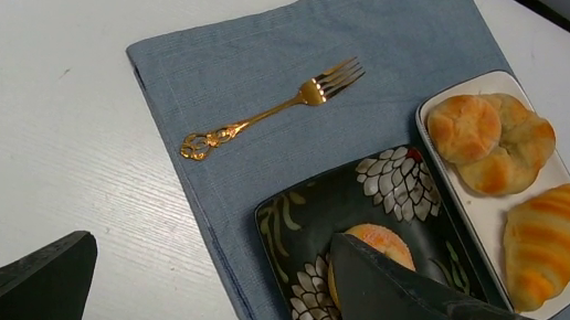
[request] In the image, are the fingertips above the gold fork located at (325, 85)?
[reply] No.
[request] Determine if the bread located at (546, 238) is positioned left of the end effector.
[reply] No
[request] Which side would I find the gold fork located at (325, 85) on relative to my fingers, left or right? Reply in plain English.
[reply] In this image, the gold fork located at (325, 85) sits on the gripper's right.
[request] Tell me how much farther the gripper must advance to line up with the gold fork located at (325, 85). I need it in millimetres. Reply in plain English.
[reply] The approach depth from the fingertips to the gold fork located at (325, 85) is about 287 millimetres.
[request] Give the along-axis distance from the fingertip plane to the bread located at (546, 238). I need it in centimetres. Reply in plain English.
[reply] Along the gripper's pointing direction, the bread located at (546, 238) lies ahead of the fingertips by 14.8 centimetres.
